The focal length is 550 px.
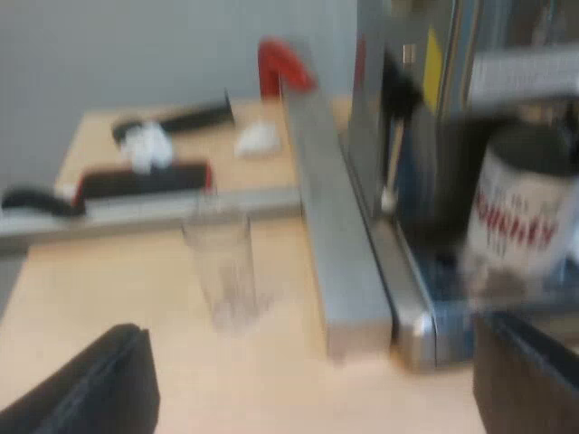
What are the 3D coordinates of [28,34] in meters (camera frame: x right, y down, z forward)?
(-0.392, -0.287, 0.807)

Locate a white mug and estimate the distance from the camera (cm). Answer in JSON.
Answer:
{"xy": [520, 212], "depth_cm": 38.8}

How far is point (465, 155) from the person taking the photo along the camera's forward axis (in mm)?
447

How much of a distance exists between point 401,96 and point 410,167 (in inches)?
2.86

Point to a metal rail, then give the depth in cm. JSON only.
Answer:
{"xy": [339, 244], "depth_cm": 47.4}

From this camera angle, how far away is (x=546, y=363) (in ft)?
0.296

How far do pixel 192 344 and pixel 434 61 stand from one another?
0.974 ft

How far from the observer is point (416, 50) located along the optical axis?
0.319 meters

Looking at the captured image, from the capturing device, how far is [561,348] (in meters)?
0.096

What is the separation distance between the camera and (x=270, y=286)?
0.505 meters

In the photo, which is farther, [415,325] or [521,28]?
[415,325]

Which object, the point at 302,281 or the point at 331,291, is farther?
the point at 302,281

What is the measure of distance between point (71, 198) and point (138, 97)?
305mm

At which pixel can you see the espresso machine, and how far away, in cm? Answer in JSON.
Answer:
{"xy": [407, 99], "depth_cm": 39.8}

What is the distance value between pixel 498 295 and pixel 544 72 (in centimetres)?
18.5

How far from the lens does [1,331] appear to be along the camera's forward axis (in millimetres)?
479

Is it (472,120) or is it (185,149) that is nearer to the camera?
(472,120)

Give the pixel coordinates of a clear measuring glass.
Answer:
(223, 271)

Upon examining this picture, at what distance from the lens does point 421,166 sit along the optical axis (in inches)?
17.80

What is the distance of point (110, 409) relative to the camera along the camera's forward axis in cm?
9.6

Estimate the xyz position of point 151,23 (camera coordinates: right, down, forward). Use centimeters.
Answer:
(-21.3, -30.5, 81.0)
